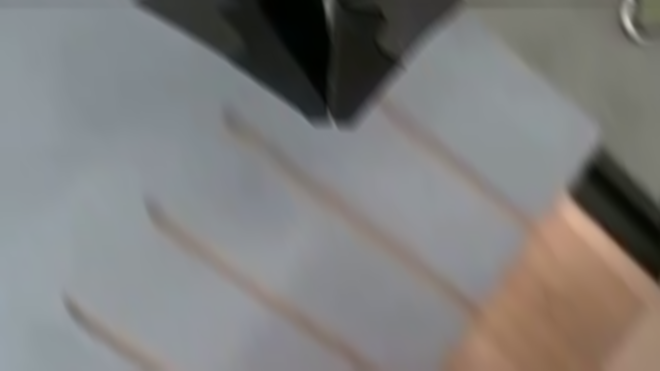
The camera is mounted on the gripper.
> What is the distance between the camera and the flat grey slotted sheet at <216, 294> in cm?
14.3 cm from the camera.
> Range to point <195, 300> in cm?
14.2 cm or so.
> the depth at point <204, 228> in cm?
Its depth is about 14.3 cm.
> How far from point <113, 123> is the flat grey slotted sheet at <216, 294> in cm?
It's about 5.5 cm.
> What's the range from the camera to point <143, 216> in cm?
It's 14.1 cm away.
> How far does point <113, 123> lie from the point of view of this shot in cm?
It's about 14.1 cm away.
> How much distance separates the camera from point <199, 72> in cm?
Estimated at 14.4 cm.
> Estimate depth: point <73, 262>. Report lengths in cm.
13.8 cm from the camera.
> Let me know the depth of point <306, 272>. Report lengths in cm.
It's about 14.6 cm away.
